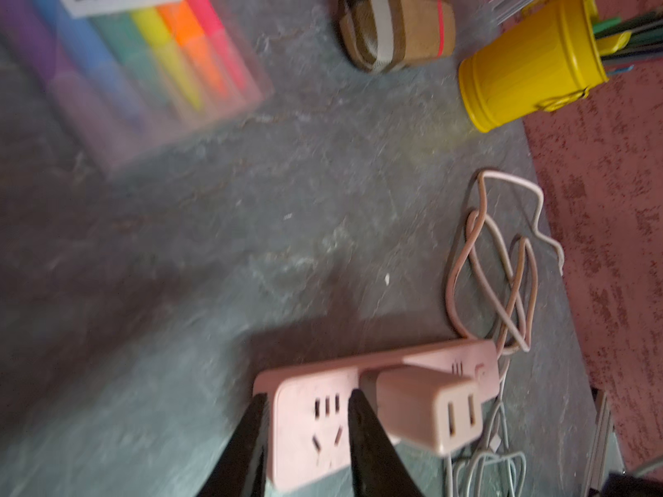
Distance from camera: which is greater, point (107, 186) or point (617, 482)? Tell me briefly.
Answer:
That's point (617, 482).
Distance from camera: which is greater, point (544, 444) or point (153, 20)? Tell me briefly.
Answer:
That's point (544, 444).
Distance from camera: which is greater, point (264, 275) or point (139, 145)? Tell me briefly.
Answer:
That's point (264, 275).
